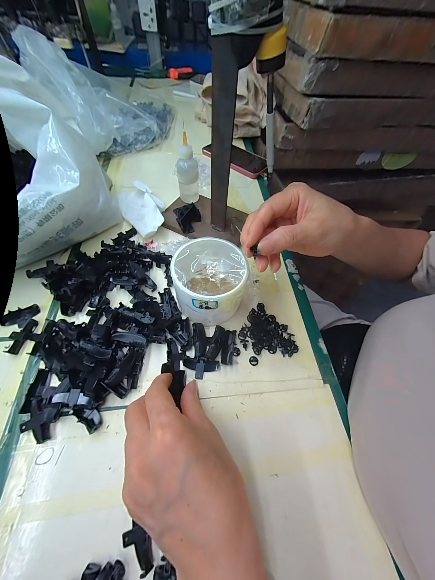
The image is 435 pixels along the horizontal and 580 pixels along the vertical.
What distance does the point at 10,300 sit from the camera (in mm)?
256

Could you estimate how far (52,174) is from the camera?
0.813ft

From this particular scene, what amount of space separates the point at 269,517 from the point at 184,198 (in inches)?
17.11

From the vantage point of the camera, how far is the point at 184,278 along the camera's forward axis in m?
0.211

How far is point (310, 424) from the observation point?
20.7cm

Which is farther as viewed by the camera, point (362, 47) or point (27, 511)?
point (362, 47)

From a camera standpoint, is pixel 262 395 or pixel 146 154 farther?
pixel 146 154

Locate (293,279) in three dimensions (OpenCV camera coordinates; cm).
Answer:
(11.7, -1.6, 31.1)

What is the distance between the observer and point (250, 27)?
0.162m

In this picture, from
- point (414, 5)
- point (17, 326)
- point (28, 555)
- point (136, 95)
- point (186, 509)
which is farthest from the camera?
point (136, 95)

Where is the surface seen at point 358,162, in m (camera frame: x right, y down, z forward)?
(0.392, -0.354, 0.568)

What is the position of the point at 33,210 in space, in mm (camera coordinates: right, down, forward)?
(-205, -88, 225)

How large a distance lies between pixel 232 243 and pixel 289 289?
4.72 inches

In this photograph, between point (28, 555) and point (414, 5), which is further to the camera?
point (414, 5)

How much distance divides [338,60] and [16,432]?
2.366 feet

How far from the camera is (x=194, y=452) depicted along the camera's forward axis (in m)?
0.125

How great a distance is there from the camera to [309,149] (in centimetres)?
50.3

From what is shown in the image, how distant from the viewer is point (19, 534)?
15.6cm

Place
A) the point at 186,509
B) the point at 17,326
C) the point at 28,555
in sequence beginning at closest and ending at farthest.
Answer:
the point at 186,509 < the point at 28,555 < the point at 17,326

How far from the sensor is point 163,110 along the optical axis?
0.564m

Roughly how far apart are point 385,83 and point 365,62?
0.072 metres

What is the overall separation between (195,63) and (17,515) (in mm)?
1220

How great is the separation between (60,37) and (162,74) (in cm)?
37.5
